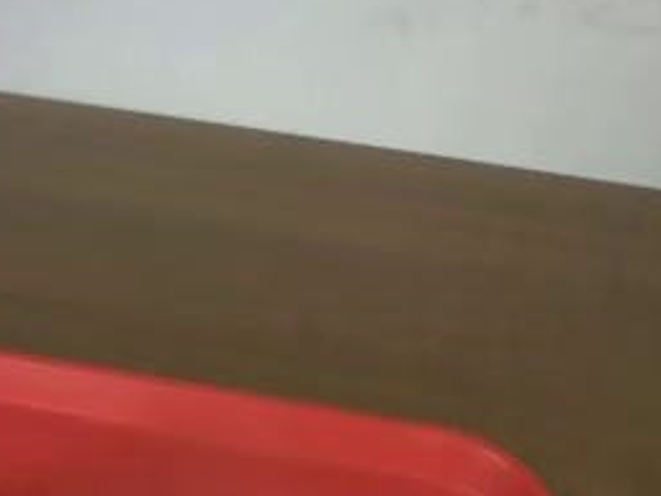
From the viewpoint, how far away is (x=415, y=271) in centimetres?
47.3

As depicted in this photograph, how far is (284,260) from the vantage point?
1.543 feet

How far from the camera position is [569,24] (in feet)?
1.83

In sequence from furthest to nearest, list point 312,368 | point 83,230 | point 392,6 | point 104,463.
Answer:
point 392,6 > point 83,230 > point 312,368 > point 104,463

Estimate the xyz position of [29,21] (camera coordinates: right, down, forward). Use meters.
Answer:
(-0.227, -0.172, 0.640)

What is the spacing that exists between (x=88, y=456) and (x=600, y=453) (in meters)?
0.21

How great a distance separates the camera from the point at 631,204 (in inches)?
22.31

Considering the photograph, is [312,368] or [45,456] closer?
[45,456]

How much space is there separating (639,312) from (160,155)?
12.87 inches

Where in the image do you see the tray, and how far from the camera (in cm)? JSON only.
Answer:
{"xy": [73, 448], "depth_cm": 33.7}

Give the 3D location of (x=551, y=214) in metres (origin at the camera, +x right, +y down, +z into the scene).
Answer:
(0.146, -0.022, 0.543)

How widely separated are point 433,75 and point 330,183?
0.12 meters

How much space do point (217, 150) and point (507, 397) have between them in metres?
0.30

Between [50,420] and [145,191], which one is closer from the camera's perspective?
[50,420]

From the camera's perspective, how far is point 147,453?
337 millimetres

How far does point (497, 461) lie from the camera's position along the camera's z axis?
1.057 feet

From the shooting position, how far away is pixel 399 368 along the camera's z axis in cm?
39.5

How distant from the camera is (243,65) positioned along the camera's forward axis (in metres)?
0.62
